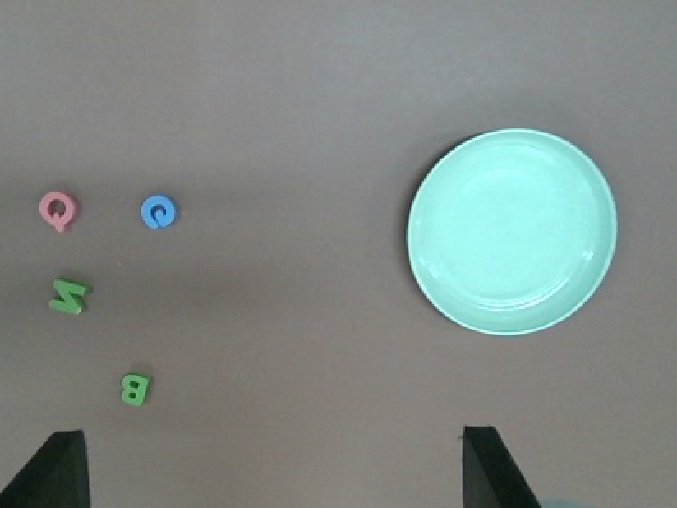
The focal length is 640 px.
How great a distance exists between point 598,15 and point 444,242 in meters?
0.26

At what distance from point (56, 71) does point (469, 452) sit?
0.56 m

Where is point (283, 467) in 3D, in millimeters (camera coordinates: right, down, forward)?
(-57, 220, 671)

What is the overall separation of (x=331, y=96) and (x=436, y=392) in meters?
0.31

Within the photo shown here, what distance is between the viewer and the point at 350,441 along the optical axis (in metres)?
0.67

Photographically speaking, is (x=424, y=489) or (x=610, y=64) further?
(x=424, y=489)

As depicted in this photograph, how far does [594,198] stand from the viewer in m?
0.61

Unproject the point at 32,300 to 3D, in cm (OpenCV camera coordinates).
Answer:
(-30.3, 4.6, 62.2)

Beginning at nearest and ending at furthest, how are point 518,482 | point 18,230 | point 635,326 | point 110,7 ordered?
point 518,482 → point 110,7 → point 18,230 → point 635,326

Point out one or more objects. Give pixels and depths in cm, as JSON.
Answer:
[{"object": "green plate", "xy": [511, 234], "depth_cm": 62.2}]

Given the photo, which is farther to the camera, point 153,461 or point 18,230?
point 153,461

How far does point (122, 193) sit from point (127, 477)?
297 millimetres

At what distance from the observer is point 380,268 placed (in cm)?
62.8

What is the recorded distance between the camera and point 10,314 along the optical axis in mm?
625

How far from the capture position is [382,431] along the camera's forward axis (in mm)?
666

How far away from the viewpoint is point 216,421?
0.66 meters

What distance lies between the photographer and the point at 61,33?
22.33 inches

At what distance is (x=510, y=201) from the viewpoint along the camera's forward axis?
2.018 feet
